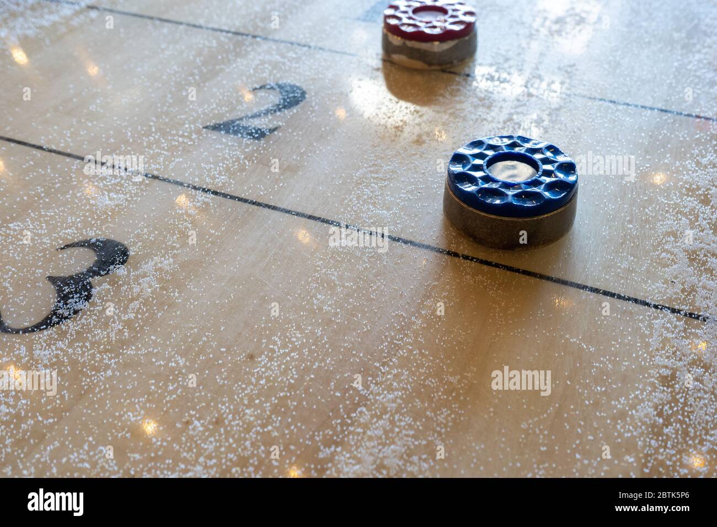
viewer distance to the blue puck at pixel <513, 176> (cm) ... 44
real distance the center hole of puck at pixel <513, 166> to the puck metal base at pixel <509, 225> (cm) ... 3
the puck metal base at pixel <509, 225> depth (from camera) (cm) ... 43
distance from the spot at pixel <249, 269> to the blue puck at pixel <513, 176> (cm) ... 12
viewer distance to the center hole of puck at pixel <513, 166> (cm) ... 44
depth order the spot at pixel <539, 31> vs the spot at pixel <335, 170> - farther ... spot at pixel <539, 31>
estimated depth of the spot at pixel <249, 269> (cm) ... 43
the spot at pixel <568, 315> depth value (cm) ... 41
